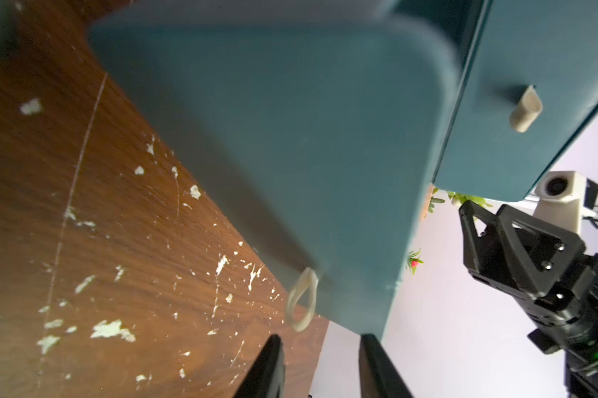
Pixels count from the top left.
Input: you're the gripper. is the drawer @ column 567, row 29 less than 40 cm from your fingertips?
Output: yes
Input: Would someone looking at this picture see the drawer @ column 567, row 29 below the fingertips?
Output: no
